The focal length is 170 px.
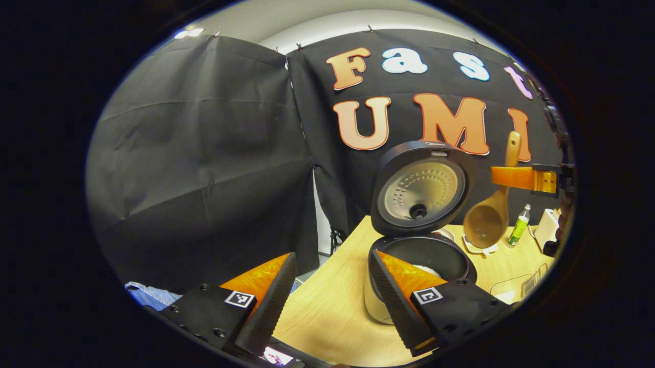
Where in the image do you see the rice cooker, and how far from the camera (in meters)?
(420, 240), 0.332 meters

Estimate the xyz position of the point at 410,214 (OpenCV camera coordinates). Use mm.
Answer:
(189, 70, 330)

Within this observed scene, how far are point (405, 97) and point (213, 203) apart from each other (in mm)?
966

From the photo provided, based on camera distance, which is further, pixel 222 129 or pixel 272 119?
pixel 272 119

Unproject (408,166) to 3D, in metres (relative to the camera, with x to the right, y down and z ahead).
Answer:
(0.142, -0.041, 0.255)

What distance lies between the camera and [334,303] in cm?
31.7

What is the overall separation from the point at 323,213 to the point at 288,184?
1.373ft

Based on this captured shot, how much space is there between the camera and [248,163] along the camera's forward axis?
65.9 centimetres

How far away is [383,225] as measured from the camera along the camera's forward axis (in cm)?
34.7

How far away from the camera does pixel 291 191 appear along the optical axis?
90.6 cm

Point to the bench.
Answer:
(328, 312)

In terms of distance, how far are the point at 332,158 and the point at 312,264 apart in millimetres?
951

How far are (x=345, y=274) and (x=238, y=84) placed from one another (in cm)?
100.5

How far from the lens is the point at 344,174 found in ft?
3.371

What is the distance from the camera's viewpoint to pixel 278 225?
836 millimetres

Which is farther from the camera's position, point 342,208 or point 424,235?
point 342,208

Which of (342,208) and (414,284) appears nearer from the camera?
(414,284)

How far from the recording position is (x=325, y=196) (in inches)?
43.31

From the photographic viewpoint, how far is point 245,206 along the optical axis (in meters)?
0.642
